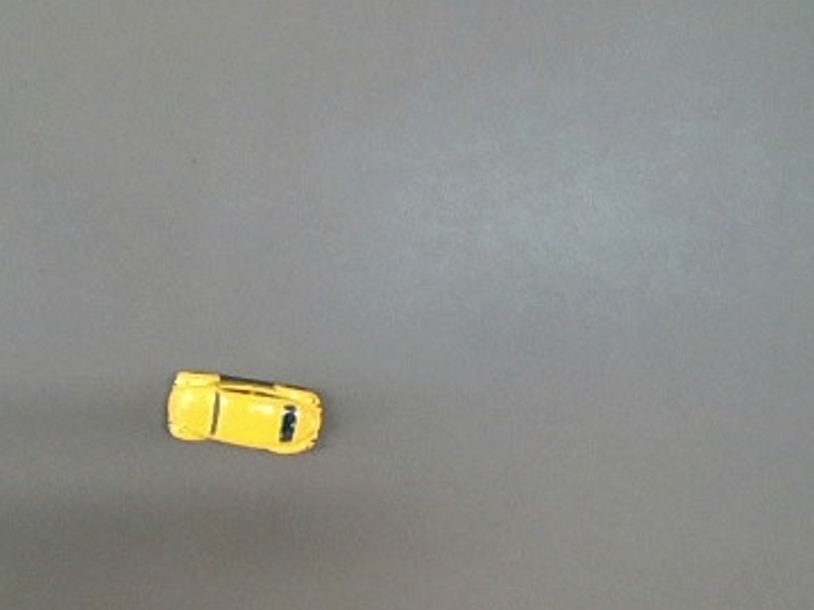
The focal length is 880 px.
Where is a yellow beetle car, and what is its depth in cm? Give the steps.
Location: (246, 413)
Endpoints: (166, 402), (323, 425)
Span in the image = sqrt((323 - 166)**2 + (425 - 402)**2) = 159 px
Real span ~ 10.7 cm
Depth = focal length * real span / span in the image = 880 * 10.7 / 159 = 59.2 cm
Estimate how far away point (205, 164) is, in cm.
60.6
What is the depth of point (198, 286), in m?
0.612
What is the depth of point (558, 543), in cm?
61.8
